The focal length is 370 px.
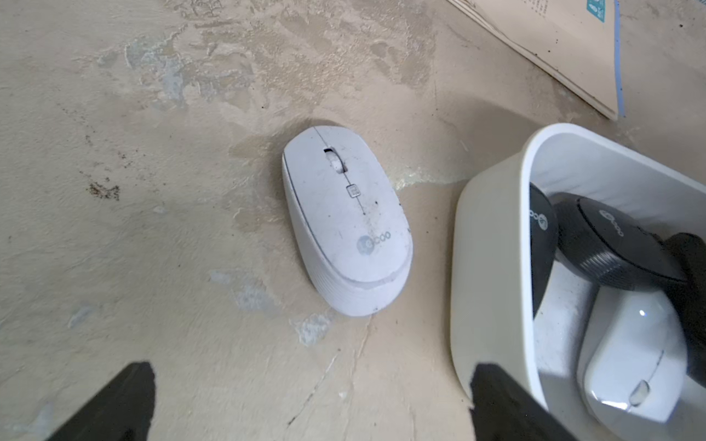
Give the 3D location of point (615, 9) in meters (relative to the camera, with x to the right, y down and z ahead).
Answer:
(0.282, -0.215, 0.401)

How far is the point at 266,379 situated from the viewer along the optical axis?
18.2 cm

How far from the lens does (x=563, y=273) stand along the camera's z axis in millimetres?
280

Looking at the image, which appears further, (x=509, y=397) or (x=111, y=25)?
(x=111, y=25)

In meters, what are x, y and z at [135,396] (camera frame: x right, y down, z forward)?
(-0.052, 0.038, 0.087)

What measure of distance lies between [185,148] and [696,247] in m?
0.329

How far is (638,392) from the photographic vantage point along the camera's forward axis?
0.244m

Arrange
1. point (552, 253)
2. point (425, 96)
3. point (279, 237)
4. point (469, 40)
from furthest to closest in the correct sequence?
point (469, 40), point (425, 96), point (552, 253), point (279, 237)

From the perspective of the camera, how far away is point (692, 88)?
0.438 m

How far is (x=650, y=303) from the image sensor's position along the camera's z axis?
0.256 m

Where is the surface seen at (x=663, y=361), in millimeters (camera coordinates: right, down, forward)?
(184, 76, 251)

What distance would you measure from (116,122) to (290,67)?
4.04 inches

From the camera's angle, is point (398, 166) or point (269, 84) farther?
point (398, 166)

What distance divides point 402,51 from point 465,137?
74 mm

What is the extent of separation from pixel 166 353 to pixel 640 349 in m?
0.268

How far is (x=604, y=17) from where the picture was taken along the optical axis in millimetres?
386

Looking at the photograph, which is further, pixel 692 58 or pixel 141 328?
pixel 692 58

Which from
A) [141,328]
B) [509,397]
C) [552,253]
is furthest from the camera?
[552,253]

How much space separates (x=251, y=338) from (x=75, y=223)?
0.095 meters

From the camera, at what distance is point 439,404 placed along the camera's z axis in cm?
22.1

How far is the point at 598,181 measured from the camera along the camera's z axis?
0.253 meters

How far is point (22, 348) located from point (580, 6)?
0.492 metres

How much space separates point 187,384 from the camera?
0.545 feet
